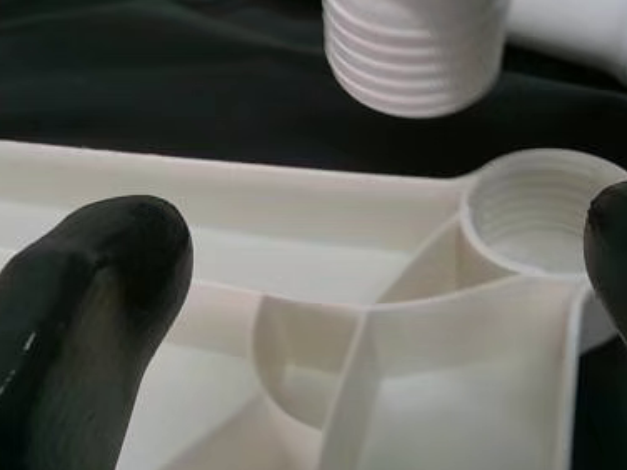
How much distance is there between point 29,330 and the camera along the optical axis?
0.064 metres

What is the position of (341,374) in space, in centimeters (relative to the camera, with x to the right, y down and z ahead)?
(0.7, 3.6, 18.1)

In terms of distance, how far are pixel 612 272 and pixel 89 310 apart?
6.8cm

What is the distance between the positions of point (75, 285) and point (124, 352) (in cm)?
1.5

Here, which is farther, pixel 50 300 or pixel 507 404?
pixel 507 404

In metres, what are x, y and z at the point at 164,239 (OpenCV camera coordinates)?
(-0.020, 0.000, 0.093)

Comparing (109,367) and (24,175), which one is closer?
(109,367)

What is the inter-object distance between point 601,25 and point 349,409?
167 millimetres

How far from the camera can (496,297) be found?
0.572ft

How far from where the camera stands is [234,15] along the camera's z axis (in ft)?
1.201

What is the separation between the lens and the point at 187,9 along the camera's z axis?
1.262ft

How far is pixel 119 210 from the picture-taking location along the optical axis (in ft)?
0.299

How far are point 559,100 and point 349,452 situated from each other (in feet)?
0.527

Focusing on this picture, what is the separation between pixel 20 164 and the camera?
27.4 centimetres

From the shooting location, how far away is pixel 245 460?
16.9 centimetres

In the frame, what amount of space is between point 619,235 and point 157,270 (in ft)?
0.203

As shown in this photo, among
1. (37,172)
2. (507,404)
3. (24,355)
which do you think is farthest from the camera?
(37,172)

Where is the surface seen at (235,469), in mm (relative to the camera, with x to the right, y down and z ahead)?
(-18, 56, 168)

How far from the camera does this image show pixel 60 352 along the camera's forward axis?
0.064 meters

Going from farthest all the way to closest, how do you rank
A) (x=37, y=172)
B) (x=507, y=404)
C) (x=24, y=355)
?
1. (x=37, y=172)
2. (x=507, y=404)
3. (x=24, y=355)

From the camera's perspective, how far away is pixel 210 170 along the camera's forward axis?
0.785ft

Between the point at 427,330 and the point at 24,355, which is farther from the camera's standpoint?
the point at 427,330

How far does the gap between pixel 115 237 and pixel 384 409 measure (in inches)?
4.20
